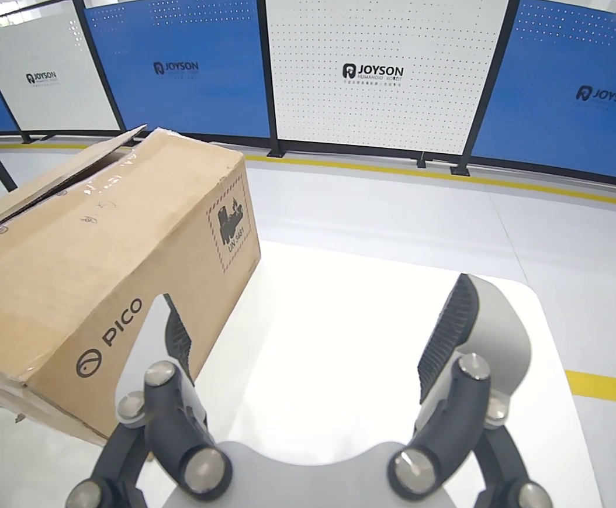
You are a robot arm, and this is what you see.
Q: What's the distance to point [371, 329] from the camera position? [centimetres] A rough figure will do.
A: It's 35 centimetres away.
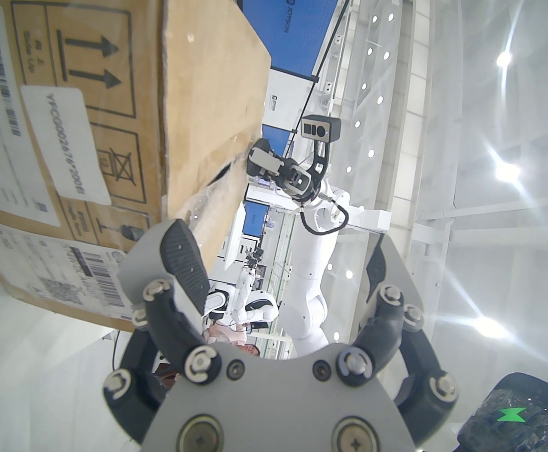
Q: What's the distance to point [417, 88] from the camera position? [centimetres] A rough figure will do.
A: It's 604 centimetres away.
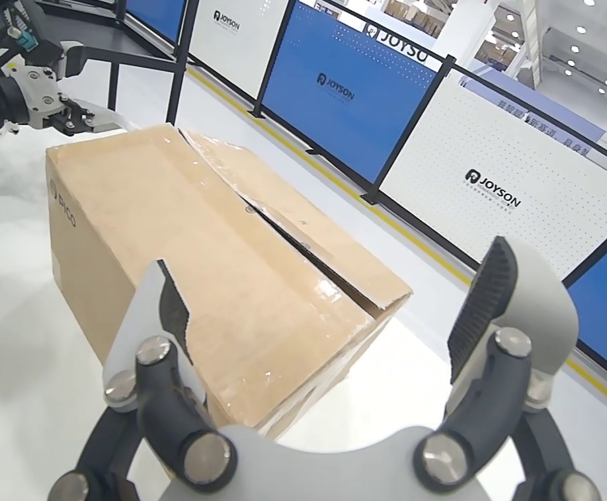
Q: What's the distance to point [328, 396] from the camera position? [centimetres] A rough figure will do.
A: It's 40 centimetres away.
